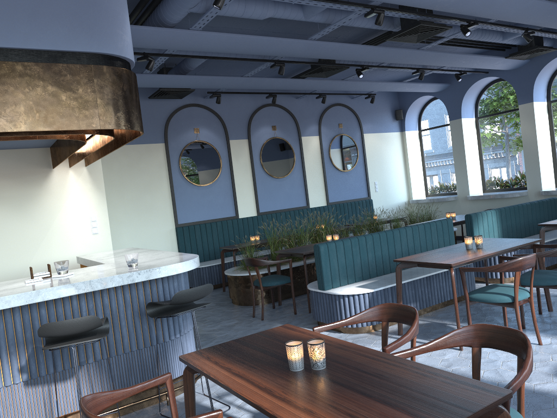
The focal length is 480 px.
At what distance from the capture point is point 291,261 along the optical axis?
6032 mm

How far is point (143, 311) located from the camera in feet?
12.4

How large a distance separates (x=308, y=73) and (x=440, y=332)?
4.96 metres

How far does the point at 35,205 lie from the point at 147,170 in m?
2.60

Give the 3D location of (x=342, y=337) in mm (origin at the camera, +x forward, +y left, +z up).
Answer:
(4930, -659, -1315)

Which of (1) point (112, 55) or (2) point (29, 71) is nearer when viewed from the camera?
(2) point (29, 71)

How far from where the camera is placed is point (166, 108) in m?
8.71

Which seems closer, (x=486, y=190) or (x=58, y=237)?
(x=58, y=237)

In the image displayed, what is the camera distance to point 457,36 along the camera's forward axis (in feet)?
24.1

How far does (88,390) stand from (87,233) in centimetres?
323

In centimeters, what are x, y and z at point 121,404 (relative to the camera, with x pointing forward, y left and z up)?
(368, 120, -149)

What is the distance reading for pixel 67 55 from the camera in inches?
144

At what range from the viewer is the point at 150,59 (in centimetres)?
602

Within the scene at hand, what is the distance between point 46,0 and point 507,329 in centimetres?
373

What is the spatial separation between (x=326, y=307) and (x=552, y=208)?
4.62 m

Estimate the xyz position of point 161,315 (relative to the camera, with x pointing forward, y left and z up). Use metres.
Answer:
(3.47, 0.84, -0.77)

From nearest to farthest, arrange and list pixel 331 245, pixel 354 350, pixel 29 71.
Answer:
pixel 354 350
pixel 29 71
pixel 331 245

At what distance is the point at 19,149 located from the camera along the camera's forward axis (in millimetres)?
6007

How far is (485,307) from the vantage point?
5384mm

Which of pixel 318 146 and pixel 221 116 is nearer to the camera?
pixel 221 116

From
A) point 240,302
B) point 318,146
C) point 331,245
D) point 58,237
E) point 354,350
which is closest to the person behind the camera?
point 354,350

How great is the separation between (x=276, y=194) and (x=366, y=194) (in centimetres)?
248

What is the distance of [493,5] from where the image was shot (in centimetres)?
556
